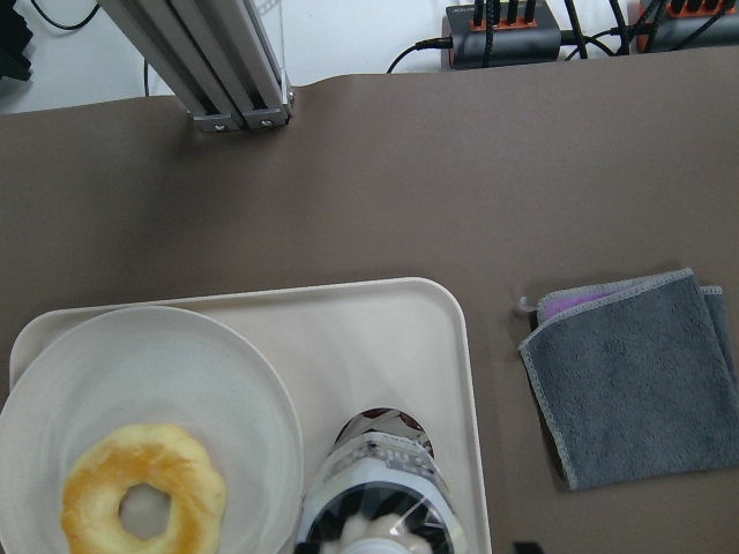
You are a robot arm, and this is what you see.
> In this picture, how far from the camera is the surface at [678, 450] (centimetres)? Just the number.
34.0
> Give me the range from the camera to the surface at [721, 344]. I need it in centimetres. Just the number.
35.2
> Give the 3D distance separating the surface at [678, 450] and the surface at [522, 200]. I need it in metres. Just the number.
0.191
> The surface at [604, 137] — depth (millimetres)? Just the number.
380
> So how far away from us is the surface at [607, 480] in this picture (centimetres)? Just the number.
33.9
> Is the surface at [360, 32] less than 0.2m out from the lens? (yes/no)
no
